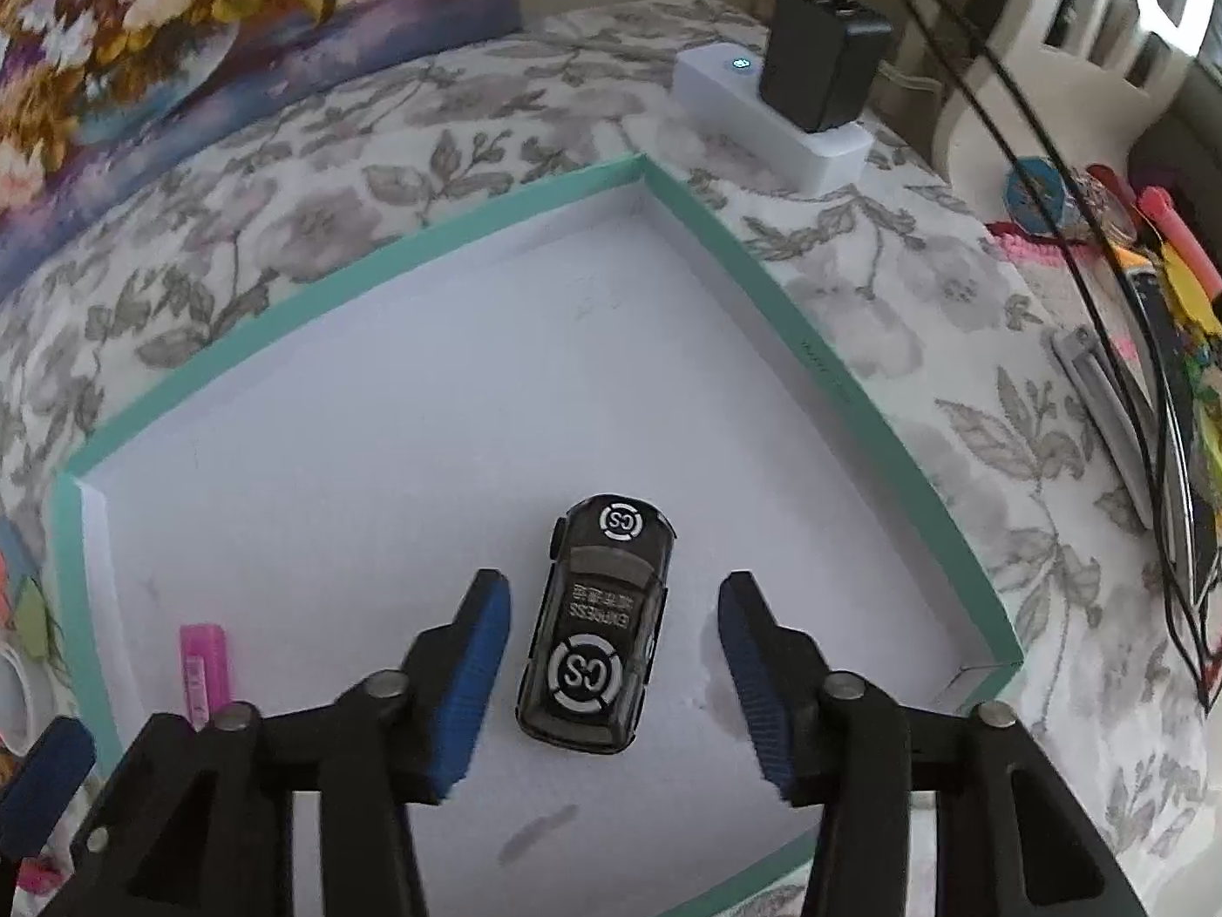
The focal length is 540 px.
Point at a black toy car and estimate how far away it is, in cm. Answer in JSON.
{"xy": [597, 626], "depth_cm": 12.5}
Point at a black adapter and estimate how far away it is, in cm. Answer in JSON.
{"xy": [822, 59], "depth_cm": 17.6}
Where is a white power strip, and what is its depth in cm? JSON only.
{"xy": [770, 137], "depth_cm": 22.8}
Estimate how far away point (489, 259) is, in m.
0.202
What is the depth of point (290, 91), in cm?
27.8
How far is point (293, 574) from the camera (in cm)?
15.6
